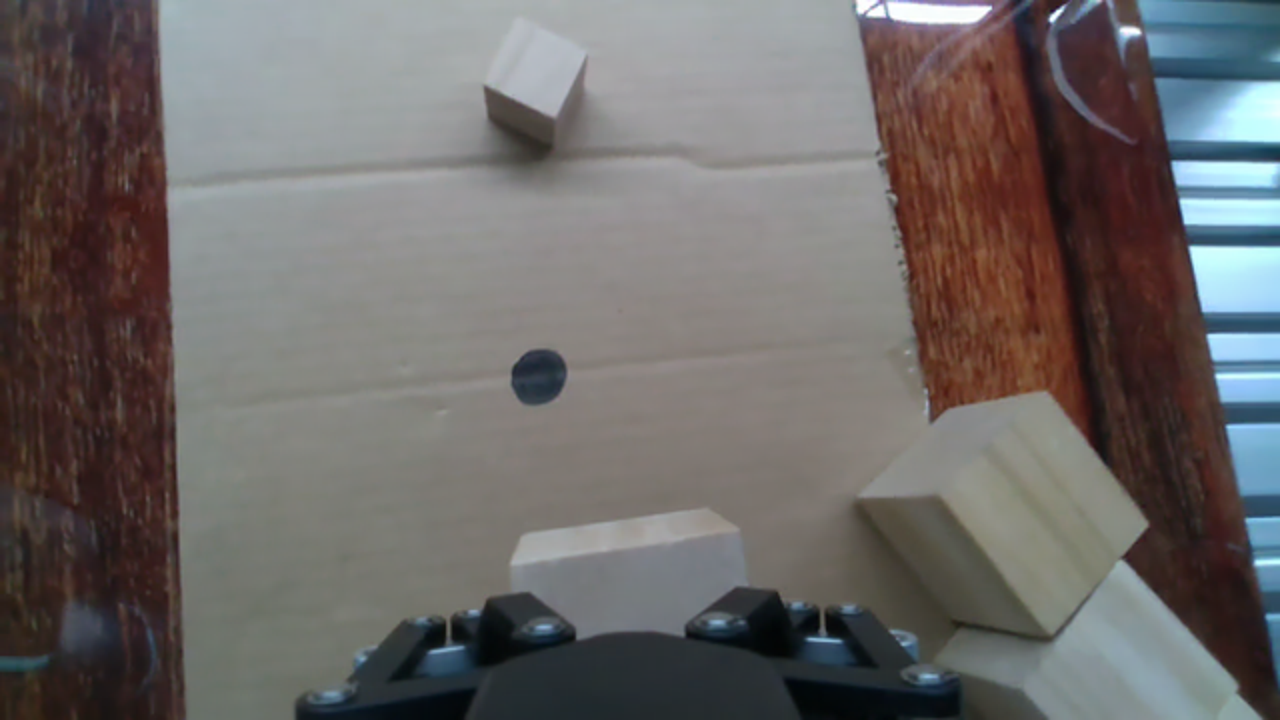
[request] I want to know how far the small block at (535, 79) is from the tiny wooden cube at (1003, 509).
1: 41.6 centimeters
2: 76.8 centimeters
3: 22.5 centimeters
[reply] 3
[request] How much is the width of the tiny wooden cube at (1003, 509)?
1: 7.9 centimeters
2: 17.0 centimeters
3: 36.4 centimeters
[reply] 1
